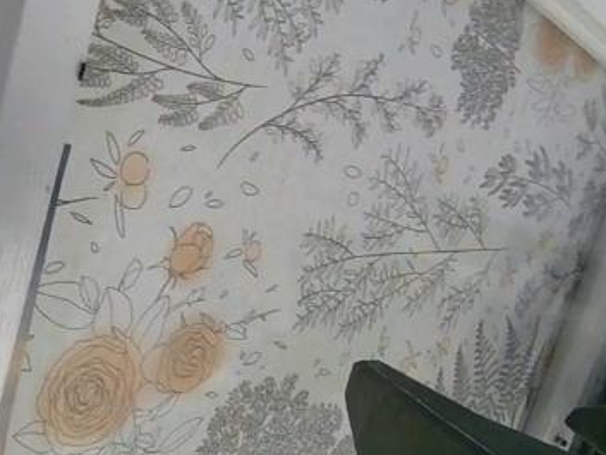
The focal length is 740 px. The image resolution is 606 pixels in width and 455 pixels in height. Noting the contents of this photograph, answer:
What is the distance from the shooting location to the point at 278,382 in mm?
297

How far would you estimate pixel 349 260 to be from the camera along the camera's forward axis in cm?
31.2

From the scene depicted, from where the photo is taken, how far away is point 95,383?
22.4cm

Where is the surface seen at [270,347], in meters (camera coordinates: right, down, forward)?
(-0.013, 0.047, 0.287)

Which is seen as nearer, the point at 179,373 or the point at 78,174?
the point at 78,174

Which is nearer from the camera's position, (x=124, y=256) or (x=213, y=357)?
(x=124, y=256)

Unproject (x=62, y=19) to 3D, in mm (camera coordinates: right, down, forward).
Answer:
(-52, -45, 157)

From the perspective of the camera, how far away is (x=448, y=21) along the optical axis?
0.320 metres

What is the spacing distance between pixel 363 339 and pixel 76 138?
0.179m

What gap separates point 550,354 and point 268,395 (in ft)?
0.887

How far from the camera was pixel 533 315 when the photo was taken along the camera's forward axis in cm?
46.6

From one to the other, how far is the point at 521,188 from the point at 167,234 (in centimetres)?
23.4

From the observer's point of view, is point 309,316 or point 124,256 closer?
point 124,256

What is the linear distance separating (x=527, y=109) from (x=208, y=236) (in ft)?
0.687

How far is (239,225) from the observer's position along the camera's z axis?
0.256 metres

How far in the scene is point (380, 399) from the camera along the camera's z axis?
0.133 metres

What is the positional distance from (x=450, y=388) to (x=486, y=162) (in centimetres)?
12.4

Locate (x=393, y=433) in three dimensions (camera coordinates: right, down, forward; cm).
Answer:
(1.5, 3.4, 12.6)

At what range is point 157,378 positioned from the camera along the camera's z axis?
0.244 metres

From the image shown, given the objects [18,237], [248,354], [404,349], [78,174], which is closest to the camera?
[18,237]

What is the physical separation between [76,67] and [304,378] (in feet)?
0.608

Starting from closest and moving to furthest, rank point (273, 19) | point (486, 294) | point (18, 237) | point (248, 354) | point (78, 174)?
point (18, 237) → point (78, 174) → point (273, 19) → point (248, 354) → point (486, 294)

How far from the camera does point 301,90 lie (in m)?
0.263
